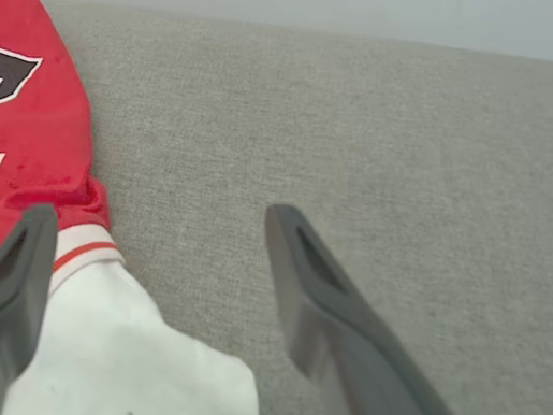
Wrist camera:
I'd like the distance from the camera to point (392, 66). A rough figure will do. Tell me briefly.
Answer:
Point (392, 66) is at a depth of 38 cm.
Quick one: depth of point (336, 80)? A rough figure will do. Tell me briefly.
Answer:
Point (336, 80) lies at roughly 35 cm from the camera.
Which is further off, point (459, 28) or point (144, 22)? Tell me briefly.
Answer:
Out of point (459, 28) and point (144, 22), the one further from the camera is point (459, 28).
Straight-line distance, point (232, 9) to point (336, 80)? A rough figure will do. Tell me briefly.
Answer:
Point (336, 80) lies at a distance from point (232, 9) of about 28 cm.
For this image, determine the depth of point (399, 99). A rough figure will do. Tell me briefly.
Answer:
Measured from the camera, point (399, 99) is 34 cm away.
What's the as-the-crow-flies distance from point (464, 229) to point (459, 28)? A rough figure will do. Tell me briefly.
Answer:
A straight line from point (464, 229) to point (459, 28) would be 40 cm long.
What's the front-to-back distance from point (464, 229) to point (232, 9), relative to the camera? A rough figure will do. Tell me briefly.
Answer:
Seen from the camera, point (232, 9) lies further off than point (464, 229) by about 32 cm.
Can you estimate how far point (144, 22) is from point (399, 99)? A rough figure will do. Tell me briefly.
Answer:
The Euclidean distance from point (399, 99) to point (144, 22) measures 19 cm.
